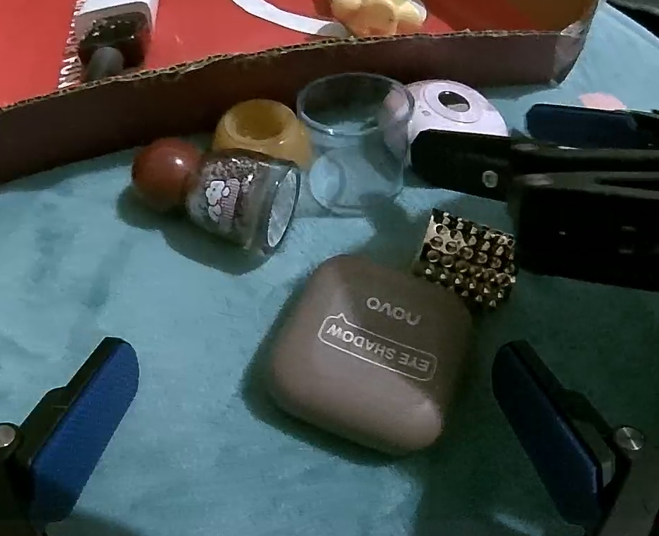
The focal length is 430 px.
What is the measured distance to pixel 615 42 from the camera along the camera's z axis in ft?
0.979

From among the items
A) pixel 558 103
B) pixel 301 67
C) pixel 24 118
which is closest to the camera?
pixel 24 118

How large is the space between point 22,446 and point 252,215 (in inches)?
3.35

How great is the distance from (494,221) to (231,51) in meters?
0.151

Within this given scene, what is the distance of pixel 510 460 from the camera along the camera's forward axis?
0.106m

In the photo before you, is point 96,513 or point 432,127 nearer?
point 96,513

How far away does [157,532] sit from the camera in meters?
0.087

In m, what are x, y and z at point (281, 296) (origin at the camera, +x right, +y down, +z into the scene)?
(-0.014, 0.008, 0.130)

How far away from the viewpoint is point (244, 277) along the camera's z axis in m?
0.131

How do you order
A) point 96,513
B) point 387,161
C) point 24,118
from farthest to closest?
point 387,161
point 24,118
point 96,513

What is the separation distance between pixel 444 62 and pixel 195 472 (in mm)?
181

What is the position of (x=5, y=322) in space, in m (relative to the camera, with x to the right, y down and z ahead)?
(-0.103, 0.021, 0.110)

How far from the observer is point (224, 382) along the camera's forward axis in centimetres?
11.2

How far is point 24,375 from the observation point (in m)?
0.103

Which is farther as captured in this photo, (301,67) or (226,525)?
(301,67)

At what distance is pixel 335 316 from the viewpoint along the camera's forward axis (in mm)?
109

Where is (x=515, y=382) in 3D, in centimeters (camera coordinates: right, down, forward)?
(4.6, 2.9, 9.8)

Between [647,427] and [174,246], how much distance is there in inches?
6.79

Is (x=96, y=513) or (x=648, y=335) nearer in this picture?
(x=96, y=513)

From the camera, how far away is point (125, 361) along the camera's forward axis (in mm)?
100

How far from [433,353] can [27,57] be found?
0.256m

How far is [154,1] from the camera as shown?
0.200 metres

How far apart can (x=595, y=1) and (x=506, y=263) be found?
0.559 feet
